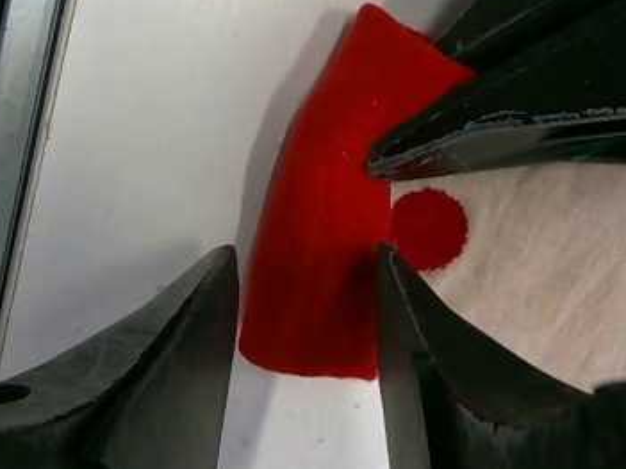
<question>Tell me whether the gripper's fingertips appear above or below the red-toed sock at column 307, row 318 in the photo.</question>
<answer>In the photo, the gripper's fingertips are above the red-toed sock at column 307, row 318.</answer>
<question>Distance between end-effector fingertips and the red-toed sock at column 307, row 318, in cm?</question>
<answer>Estimated at 1.8cm.</answer>
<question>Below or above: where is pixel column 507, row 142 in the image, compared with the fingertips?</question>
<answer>In the image, pixel column 507, row 142 is above the fingertips.</answer>
